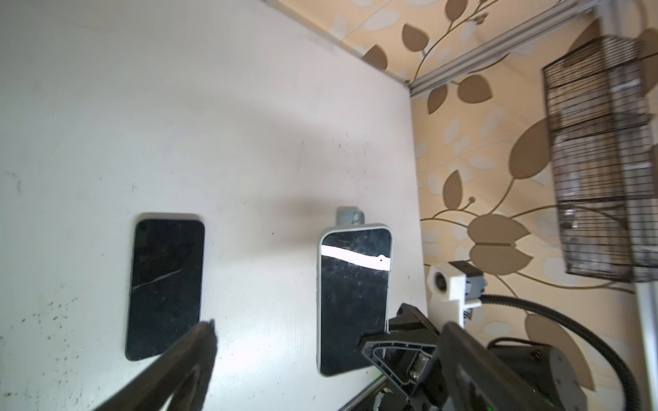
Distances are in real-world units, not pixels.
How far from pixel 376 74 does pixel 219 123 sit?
17.76 inches

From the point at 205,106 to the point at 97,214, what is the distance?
178mm

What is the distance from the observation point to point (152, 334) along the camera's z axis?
0.867 feet

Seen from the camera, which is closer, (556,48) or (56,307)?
(56,307)

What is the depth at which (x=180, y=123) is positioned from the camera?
304mm

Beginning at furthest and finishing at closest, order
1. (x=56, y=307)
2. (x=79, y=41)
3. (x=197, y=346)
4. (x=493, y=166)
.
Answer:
(x=493, y=166) > (x=79, y=41) > (x=56, y=307) > (x=197, y=346)

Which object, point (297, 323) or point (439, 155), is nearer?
point (297, 323)

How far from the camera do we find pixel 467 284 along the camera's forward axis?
254 mm

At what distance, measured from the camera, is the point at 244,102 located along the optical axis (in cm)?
36.4

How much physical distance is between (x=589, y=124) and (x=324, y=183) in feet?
1.72

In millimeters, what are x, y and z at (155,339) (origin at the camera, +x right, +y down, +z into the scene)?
(-200, 146, 266)

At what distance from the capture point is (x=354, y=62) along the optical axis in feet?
1.82

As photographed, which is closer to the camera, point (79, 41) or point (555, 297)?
point (79, 41)

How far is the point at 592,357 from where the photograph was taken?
47.5cm

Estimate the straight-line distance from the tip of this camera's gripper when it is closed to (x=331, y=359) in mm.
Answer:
180

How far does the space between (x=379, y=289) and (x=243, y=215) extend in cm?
22.2

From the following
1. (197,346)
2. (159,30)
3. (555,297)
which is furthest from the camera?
(555,297)

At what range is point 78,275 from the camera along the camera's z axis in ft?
0.76

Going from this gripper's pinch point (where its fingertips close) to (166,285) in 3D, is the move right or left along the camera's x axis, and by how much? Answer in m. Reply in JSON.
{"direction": "left", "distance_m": 0.194}

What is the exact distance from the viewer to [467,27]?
21.28 inches

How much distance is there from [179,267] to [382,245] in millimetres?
249

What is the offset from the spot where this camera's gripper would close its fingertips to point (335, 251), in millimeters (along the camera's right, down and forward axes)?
(7, -9, 124)

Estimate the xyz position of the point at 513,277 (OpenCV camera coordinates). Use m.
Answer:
(0.469, 0.173, 0.581)

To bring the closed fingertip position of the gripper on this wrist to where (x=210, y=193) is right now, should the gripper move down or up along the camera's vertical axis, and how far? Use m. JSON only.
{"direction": "up", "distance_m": 0.066}

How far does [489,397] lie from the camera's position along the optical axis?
67 mm

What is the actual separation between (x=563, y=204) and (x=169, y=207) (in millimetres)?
649

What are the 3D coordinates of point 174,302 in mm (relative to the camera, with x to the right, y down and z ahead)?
(-187, 111, 279)
